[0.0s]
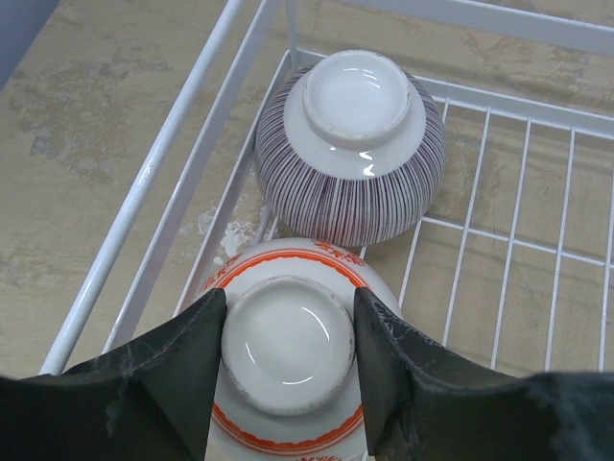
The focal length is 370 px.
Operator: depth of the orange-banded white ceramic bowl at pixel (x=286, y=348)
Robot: In camera coordinates, the orange-banded white ceramic bowl at pixel (x=286, y=348) has a depth of 5.4 in.
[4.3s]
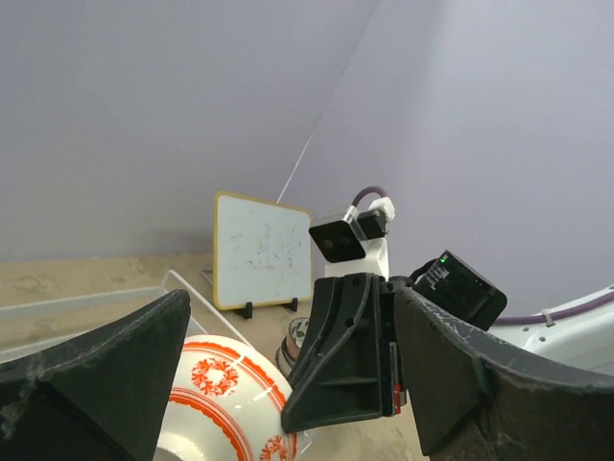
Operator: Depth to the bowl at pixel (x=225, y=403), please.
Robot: The bowl at pixel (x=225, y=403) lies at roughly 7.9 in from the camera.
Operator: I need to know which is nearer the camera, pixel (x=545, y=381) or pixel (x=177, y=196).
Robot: Between pixel (x=177, y=196) and pixel (x=545, y=381), the nearer to the camera turns out to be pixel (x=545, y=381).
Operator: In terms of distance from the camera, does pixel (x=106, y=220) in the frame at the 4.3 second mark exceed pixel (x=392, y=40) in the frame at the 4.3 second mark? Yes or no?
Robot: No
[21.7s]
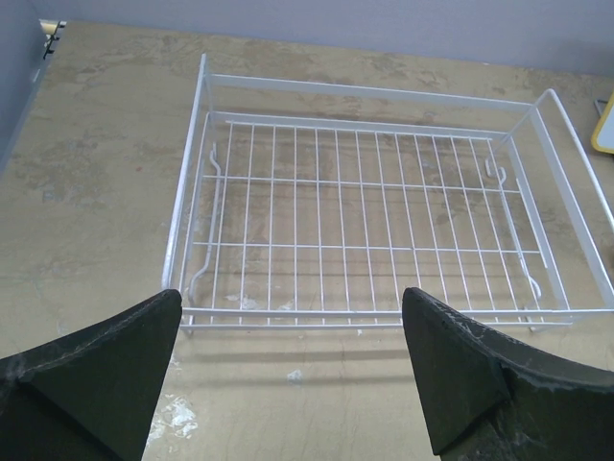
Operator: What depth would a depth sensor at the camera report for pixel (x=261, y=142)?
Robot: Measured from the camera, pixel (x=261, y=142) is 19.9 in away.
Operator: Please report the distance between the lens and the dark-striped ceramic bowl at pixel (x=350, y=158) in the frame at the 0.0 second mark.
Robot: From where the picture was taken, the dark-striped ceramic bowl at pixel (x=350, y=158) in the frame at the 0.0 second mark is about 6.7 in away.
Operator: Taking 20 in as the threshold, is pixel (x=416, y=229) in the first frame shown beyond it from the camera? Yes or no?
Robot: No
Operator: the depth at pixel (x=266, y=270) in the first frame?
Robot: The camera sees pixel (x=266, y=270) in the first frame at a depth of 6.2 in.
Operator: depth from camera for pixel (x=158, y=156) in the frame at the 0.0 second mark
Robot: The distance from the camera to pixel (x=158, y=156) in the frame at the 0.0 second mark is 4.6 in.
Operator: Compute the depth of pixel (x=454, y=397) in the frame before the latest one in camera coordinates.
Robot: The image puts pixel (x=454, y=397) in the frame before the latest one at a depth of 3.5 in.
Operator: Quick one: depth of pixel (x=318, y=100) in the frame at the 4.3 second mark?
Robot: The distance from the camera to pixel (x=318, y=100) in the frame at the 4.3 second mark is 36.3 in.
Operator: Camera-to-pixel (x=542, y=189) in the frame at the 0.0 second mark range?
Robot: Relative to the camera, pixel (x=542, y=189) in the frame at the 0.0 second mark sits at a depth of 10.4 in.
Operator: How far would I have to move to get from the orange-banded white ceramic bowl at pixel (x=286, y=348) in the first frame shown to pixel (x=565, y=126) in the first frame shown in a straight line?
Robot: The Euclidean distance from the orange-banded white ceramic bowl at pixel (x=286, y=348) in the first frame shown to pixel (x=565, y=126) in the first frame shown measures 8.6 in.
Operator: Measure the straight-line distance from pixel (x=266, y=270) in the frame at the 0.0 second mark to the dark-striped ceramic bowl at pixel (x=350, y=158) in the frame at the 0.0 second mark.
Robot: A straight line from pixel (x=266, y=270) in the frame at the 0.0 second mark to the dark-striped ceramic bowl at pixel (x=350, y=158) in the frame at the 0.0 second mark would be 2.5 in long.
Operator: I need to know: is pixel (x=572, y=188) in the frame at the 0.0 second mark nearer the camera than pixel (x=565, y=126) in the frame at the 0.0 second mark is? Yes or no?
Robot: No
